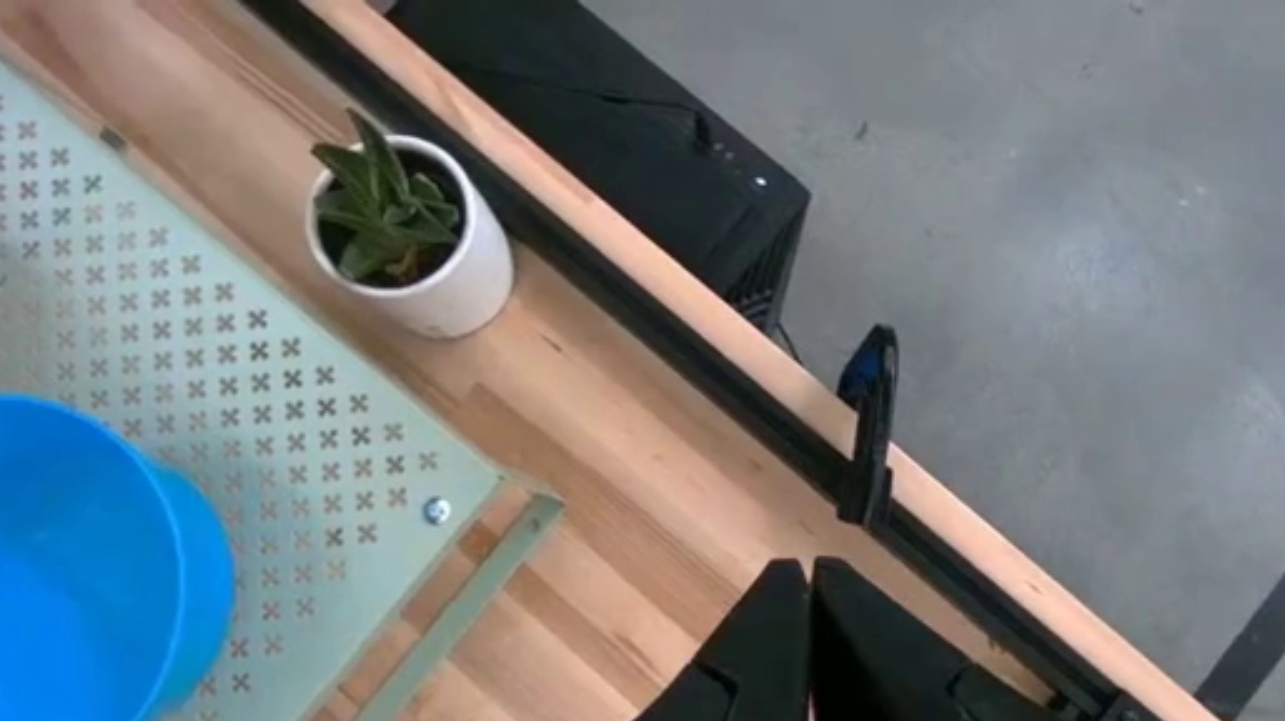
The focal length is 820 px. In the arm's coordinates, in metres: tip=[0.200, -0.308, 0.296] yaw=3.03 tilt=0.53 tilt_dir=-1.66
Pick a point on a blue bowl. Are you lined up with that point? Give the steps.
Blue bowl: pixel (78, 589)
Spot straight below the gripper: (765, 596)
Gap right in the picture ≈ -0.235 m
Gap up in the picture ≈ 0.000 m
Picture right, in the arm's axes = (cos(yaw), sin(yaw)) = (cos(3.03), sin(3.03)) = (-0.994, 0.111)
Picture up, in the arm's axes = (-sin(yaw), cos(yaw)) = (-0.111, -0.994)
Move = gap right * picture right + gap up * picture up = -0.235 * (-0.994, 0.111) + 0.000 * (-0.111, -0.994) = (0.234, -0.026) m
Target = tip + move = (0.200, -0.308) + (0.234, -0.026) = (0.434, -0.334) m
Distance to move = sqrt(0.234^2 + (-0.026)^2) = 0.235 m
Lined up (within 0.02 m)? 0.235 >= 0.02, so no
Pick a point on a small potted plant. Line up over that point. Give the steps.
Small potted plant: pixel (402, 226)
Spot straight below the gripper: (765, 596)
Gap right in the picture ≈ -0.159 m
Gap up in the picture ≈ 0.157 m
Picture right, in the arm's axes = (cos(yaw), sin(yaw)) = (cos(3.03), sin(3.03)) = (-0.994, 0.111)
Picture up, in the arm's axes = (-sin(yaw), cos(yaw)) = (-0.111, -0.994)
Move = gap right * picture right + gap up * picture up = -0.159 * (-0.994, 0.111) + 0.157 * (-0.111, -0.994) = (0.141, -0.174) m
Target = tip + move = (0.200, -0.308) + (0.141, -0.174) = (0.341, -0.482) m
Distance to move = sqrt(0.141^2 + (-0.174)^2) = 0.224 m
Lined up before the move (within 0.02 m)? 0.224 >= 0.02, so no
